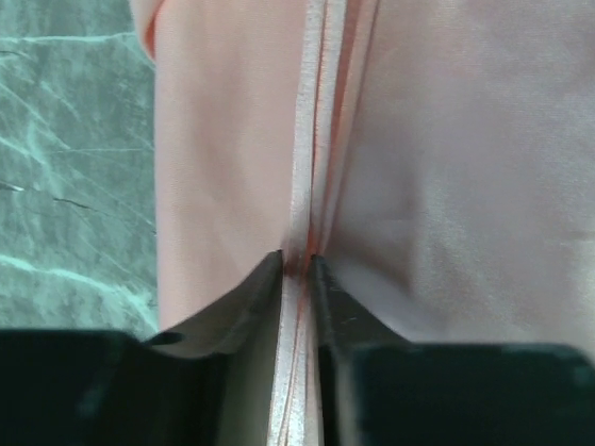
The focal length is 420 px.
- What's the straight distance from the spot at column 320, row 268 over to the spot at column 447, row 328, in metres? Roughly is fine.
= 0.05
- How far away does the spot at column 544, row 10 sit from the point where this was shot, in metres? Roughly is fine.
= 0.11
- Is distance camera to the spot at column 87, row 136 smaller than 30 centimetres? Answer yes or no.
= yes
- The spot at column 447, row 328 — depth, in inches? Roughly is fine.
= 5
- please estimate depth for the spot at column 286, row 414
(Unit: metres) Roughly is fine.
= 0.16
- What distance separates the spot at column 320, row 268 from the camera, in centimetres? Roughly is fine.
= 13
